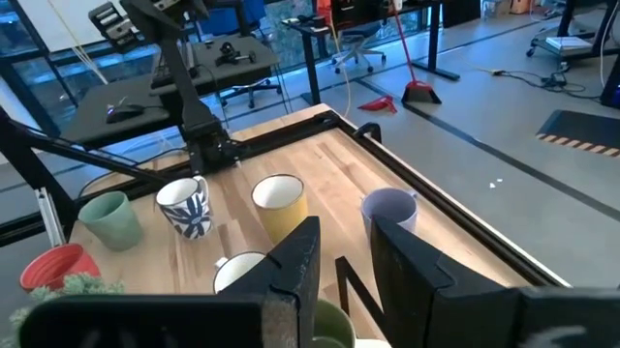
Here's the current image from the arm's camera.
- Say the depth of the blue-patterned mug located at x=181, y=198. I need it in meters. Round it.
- Somewhere near 0.62 m.
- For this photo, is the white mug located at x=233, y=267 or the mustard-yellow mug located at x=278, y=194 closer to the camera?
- The white mug is closer to the camera.
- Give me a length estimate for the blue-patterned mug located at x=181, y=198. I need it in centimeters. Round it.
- About 12 cm.
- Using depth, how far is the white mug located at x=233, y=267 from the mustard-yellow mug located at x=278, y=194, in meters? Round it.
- Approximately 0.17 m.
